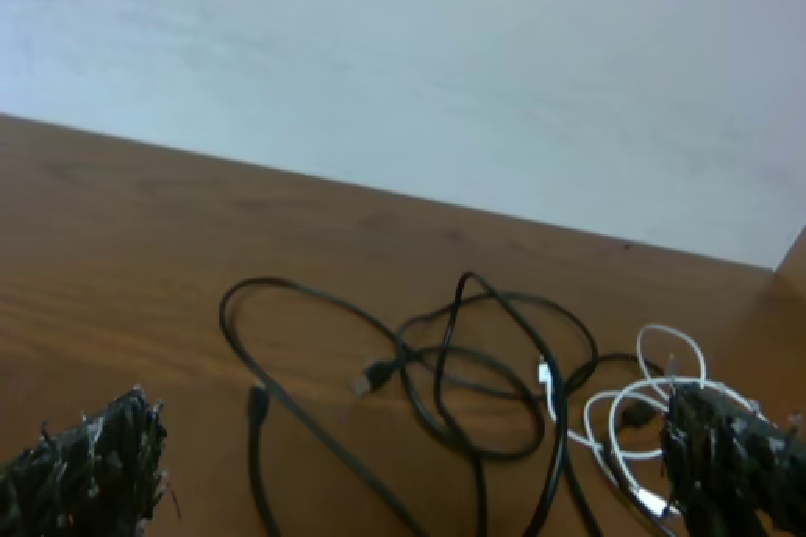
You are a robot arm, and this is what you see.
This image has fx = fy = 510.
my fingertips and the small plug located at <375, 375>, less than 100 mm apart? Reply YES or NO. NO
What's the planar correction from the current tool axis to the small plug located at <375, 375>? left by 19 mm, then down by 157 mm
